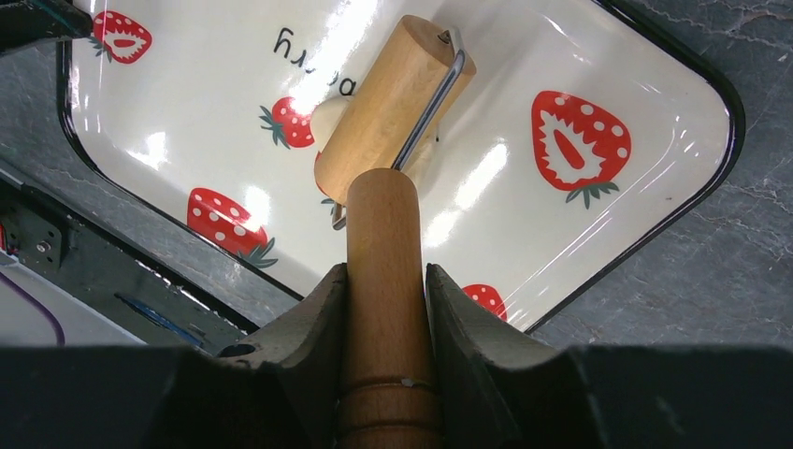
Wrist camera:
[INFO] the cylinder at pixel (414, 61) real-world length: 98 mm
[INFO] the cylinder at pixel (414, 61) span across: 31 mm
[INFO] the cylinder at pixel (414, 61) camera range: 167 mm
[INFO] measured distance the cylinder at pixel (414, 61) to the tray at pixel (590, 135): 104 mm
